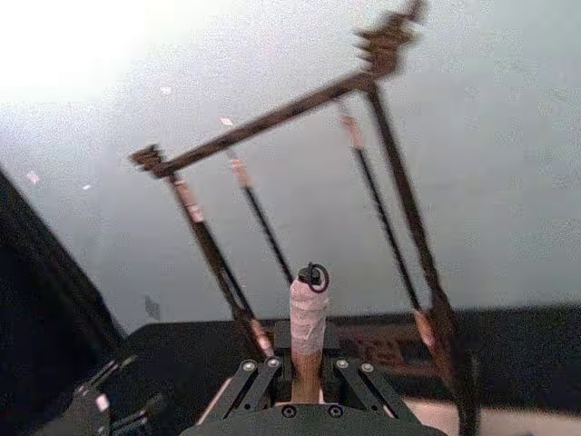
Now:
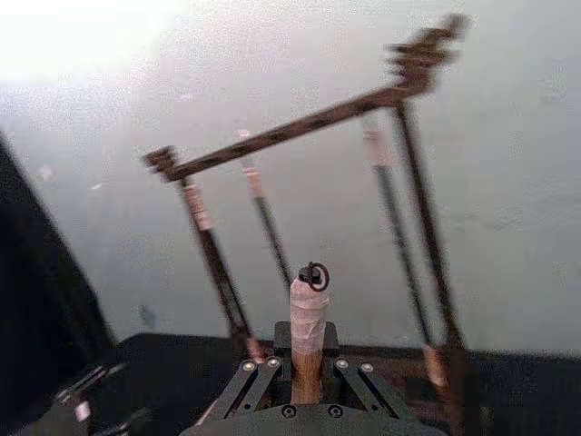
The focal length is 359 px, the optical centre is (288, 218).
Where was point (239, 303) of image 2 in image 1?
[239, 288]
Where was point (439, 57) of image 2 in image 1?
[404, 40]
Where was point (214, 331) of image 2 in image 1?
[217, 315]
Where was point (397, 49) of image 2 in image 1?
[362, 35]
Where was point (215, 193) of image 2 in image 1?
[204, 184]
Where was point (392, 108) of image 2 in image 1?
[363, 92]
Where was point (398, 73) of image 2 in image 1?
[365, 58]
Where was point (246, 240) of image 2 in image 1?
[239, 226]
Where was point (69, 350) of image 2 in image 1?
[79, 348]
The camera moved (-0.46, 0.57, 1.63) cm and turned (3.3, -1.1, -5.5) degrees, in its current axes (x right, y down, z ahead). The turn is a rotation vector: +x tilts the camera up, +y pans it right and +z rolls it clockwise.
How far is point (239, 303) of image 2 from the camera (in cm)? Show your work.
In image 1: (239, 288)
Lens distortion: small
Without the rotation = (239, 288) rotated by (-3.3, 1.1, 5.5) degrees = (238, 305)
Disparity in y = 305 - 303 = 2 px, too small to triangulate
Estimated depth ≈ 40.3 cm
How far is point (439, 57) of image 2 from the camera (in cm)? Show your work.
In image 1: (404, 40)
Lens distortion: small
Without the rotation = (404, 40) rotated by (-3.3, 1.1, 5.5) degrees = (424, 76)
Disparity in y = 76 - 57 = 19 px
Pixels from centre = 76 - 218 = -142 px
Depth = (focal length · move down - pixels from centre · move ahead) / disparity = (359 · 0.57 - (-142) · 1.63) / 19 = (204.63 - (-231.46)) / 19 = 436.09 / 19 = 23.0 cm
